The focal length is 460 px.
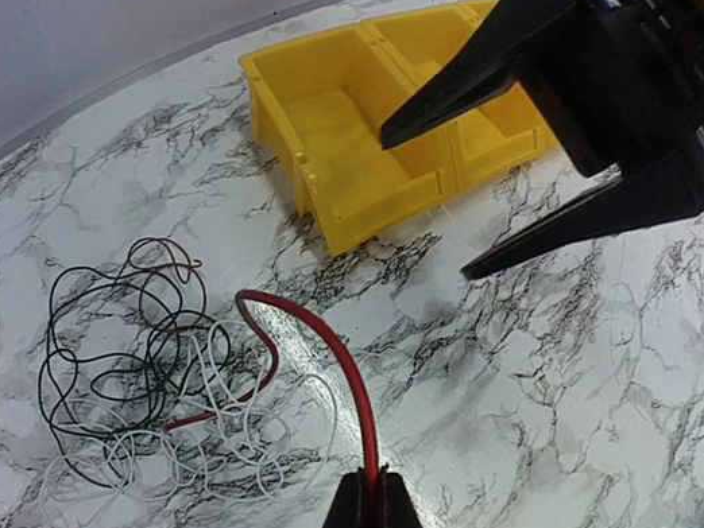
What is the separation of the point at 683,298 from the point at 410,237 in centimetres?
30.9

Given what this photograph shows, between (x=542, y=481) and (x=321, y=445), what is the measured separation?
0.586 ft

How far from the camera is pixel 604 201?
0.404 feet

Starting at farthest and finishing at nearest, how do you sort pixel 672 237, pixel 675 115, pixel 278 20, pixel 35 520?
pixel 278 20 → pixel 672 237 → pixel 35 520 → pixel 675 115

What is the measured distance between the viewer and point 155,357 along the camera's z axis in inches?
12.61

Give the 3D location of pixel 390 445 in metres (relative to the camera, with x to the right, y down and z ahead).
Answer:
(0.028, 0.133, 0.316)

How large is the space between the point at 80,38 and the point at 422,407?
1.536ft

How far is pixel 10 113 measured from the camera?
369mm

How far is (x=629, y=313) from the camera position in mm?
382

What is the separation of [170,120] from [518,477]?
1.456 ft

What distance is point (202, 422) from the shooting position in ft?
1.007

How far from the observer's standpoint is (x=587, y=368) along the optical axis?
35.5 cm

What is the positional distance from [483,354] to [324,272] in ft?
0.473

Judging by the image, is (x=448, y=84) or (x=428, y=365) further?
(x=428, y=365)

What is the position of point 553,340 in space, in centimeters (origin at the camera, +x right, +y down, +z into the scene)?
(17.3, 6.6, 36.3)

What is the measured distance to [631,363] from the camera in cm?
36.2

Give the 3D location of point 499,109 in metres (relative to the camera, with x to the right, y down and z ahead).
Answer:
(0.149, -0.157, 0.428)

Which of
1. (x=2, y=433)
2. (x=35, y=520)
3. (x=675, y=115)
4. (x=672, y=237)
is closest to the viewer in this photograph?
(x=675, y=115)

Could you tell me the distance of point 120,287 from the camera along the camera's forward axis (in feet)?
1.107

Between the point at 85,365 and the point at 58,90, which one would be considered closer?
the point at 85,365

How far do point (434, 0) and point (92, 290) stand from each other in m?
0.535

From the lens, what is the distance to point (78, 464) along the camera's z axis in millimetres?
279

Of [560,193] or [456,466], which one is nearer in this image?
[456,466]
